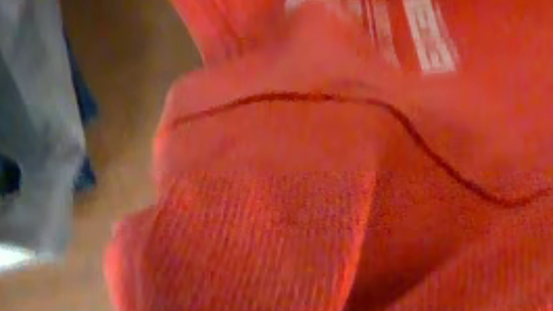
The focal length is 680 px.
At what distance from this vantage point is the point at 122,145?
1.366ft

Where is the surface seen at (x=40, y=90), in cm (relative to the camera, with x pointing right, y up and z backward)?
(-12.2, 3.4, -34.5)

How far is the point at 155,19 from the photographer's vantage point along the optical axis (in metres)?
0.406

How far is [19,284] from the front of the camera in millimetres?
431

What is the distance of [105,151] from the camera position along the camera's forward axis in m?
0.417

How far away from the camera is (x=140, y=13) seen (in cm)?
40.6

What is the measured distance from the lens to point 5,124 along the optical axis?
0.321 m

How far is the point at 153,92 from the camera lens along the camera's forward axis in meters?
0.412

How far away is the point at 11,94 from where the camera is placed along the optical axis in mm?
328

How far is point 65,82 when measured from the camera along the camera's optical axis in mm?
353
